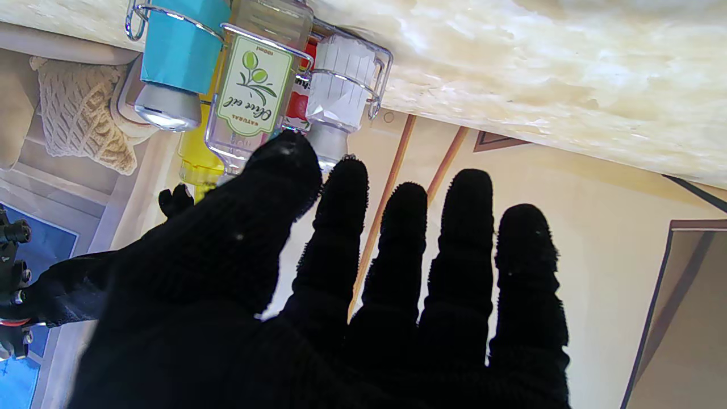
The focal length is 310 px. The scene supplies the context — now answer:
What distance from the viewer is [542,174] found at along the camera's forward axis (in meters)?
0.357

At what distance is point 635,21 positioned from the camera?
0.123 m

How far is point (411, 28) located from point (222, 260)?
177 mm

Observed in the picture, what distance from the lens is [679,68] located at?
5.62 inches

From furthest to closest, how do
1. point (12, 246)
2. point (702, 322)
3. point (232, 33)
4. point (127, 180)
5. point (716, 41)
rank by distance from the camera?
point (127, 180), point (702, 322), point (12, 246), point (232, 33), point (716, 41)

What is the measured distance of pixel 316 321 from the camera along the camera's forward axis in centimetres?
10.0

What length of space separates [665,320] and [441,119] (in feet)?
1.040

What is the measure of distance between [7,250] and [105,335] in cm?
27.7

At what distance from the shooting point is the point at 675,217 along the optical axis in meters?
0.317

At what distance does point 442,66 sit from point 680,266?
0.331 metres

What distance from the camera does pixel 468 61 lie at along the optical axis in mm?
202

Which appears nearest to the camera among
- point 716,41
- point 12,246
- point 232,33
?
point 716,41

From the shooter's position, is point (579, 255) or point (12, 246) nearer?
point (12, 246)

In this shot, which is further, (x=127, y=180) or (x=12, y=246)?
(x=127, y=180)

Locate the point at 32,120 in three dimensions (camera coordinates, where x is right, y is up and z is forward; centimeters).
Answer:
(-54.9, 15.0, 50.8)

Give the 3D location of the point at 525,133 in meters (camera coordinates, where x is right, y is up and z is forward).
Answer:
(0.173, 0.080, 0.324)

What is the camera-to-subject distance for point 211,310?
0.183ft

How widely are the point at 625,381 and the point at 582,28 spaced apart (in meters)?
0.366

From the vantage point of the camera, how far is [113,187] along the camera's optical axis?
1.548ft

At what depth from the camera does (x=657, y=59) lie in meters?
0.142

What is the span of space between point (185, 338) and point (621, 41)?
0.642ft

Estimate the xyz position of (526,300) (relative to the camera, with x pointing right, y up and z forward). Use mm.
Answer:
(58, -31, 108)

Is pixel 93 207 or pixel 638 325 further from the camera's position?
pixel 93 207
